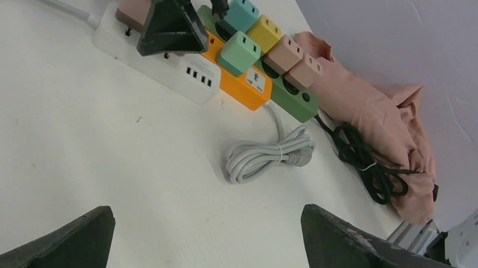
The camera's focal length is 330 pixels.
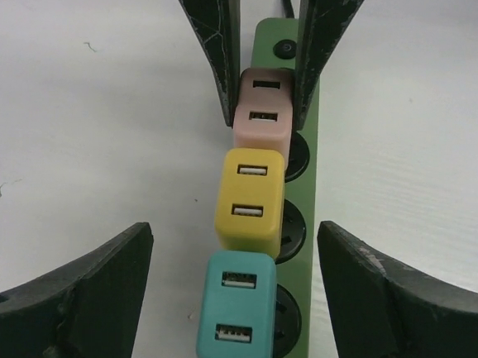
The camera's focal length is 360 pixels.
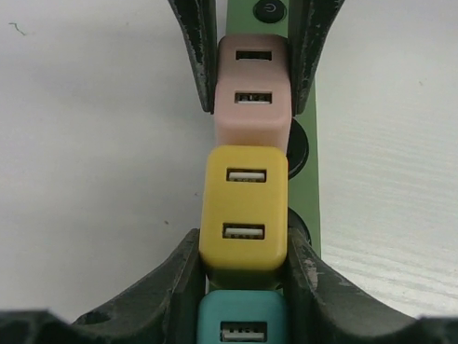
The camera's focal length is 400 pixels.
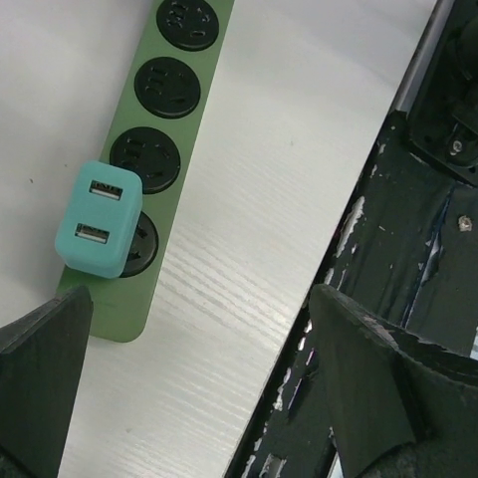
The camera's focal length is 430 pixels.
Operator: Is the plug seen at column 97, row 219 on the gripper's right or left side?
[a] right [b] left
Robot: [b] left
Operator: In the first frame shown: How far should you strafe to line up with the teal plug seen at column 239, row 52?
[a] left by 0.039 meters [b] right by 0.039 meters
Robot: [b] right by 0.039 meters
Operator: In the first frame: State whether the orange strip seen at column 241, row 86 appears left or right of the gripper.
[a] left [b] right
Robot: [b] right
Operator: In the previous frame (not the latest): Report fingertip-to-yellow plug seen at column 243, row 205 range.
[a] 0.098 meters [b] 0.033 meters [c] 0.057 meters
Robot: [b] 0.033 meters
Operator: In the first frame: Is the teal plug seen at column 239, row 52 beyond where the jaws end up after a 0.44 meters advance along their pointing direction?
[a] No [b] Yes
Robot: [a] No
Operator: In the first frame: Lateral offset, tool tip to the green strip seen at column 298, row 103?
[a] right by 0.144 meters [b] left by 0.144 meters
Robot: [a] right by 0.144 meters
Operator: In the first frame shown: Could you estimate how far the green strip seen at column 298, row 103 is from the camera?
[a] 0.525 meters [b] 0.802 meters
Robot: [a] 0.525 meters
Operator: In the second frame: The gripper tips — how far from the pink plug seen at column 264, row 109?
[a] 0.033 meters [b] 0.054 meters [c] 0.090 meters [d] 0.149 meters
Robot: [b] 0.054 meters
